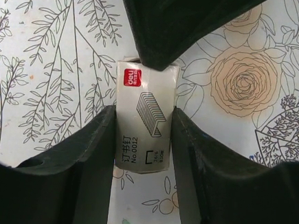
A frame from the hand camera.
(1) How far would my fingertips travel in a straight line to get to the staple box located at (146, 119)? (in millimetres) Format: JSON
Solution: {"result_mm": 18}
